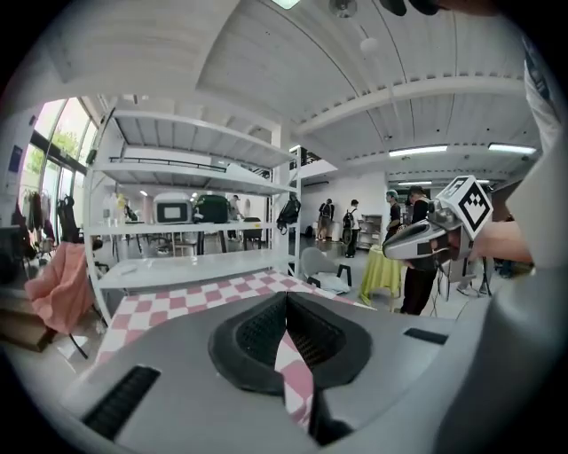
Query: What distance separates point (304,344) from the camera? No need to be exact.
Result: around 8 centimetres
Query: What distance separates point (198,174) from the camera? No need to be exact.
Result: around 87 centimetres
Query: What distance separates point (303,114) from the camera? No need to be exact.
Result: around 194 centimetres
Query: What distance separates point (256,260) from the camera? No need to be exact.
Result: around 144 centimetres
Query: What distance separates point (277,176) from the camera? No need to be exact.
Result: around 196 centimetres
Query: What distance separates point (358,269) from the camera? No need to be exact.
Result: around 252 centimetres
